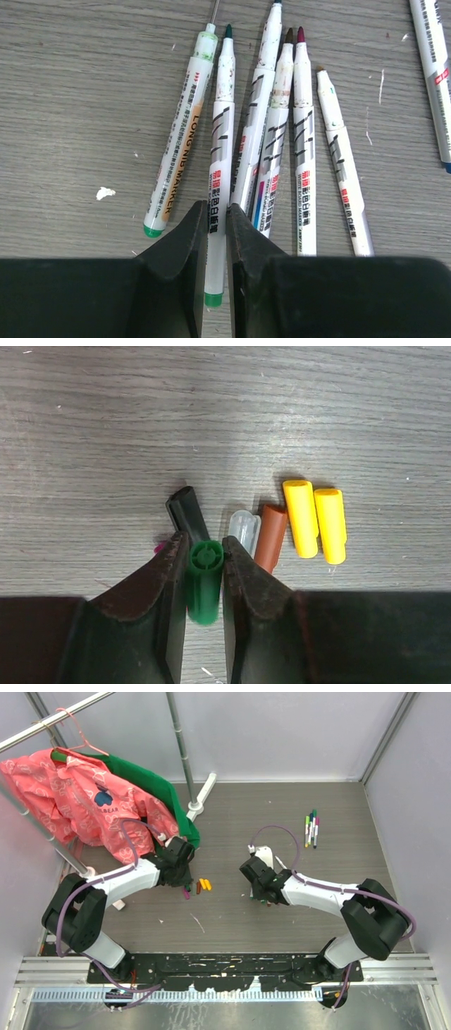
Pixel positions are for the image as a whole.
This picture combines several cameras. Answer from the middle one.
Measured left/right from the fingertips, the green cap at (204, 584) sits 1 millimetre to the right.
